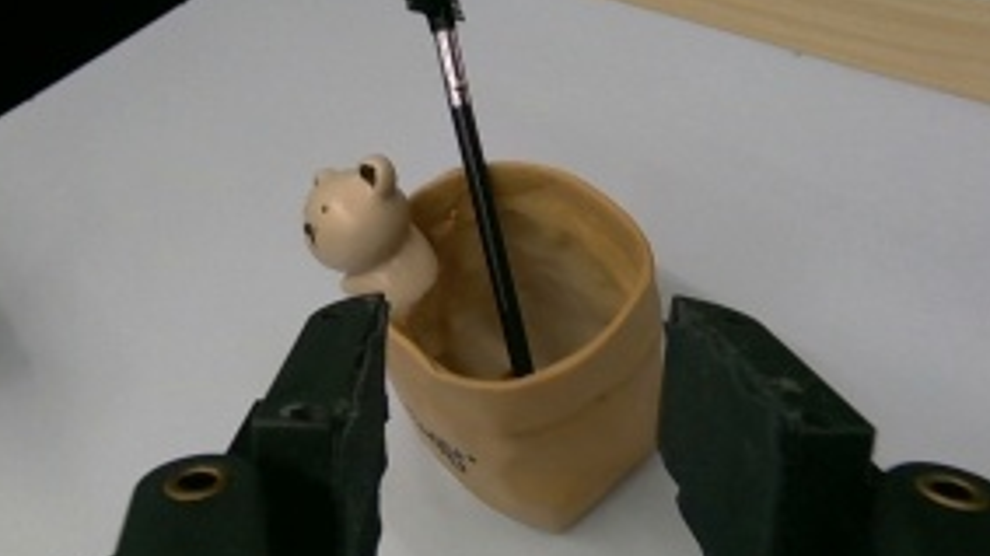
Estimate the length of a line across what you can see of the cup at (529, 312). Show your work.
True span ≈ 9.9 cm
Edge pixels: (510, 519), (543, 164)
Span in pixels = √((543 − 510)² + (519 − 164)²) = 357 px
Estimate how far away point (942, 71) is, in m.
0.328
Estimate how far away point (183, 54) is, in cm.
49.2
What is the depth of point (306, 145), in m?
0.383
